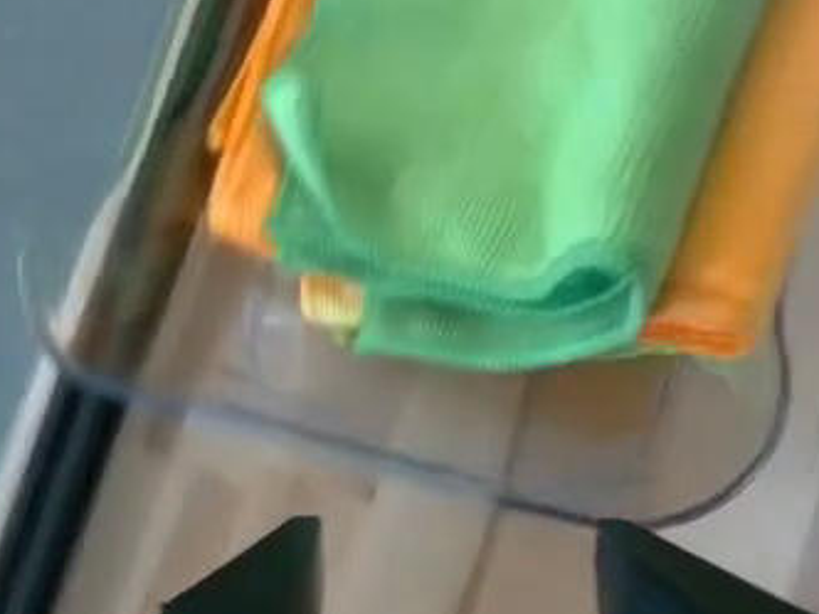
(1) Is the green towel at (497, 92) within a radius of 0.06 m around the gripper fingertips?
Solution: no
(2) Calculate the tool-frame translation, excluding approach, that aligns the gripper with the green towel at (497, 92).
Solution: right: 0.019 m; up: 0.063 m
